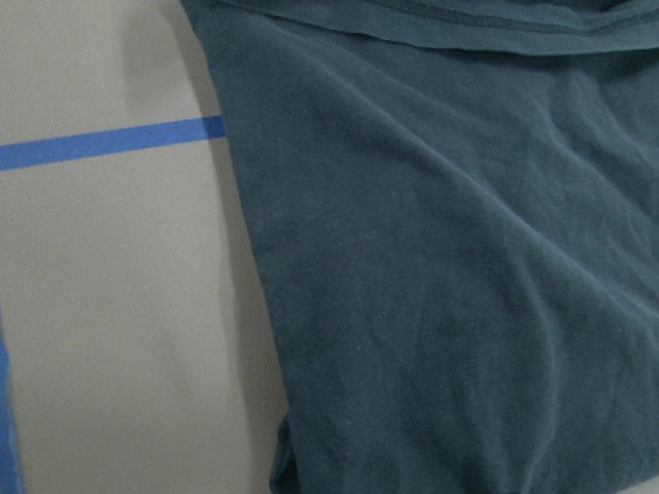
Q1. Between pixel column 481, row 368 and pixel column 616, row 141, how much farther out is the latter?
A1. It's 6.3 cm farther away.

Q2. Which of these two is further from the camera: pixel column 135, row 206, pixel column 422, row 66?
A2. Probably pixel column 422, row 66.

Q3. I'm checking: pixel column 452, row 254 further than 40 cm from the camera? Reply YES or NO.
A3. NO

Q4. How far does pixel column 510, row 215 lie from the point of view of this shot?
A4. About 20.9 cm from the camera.

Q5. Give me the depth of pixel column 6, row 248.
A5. 17.3 cm.

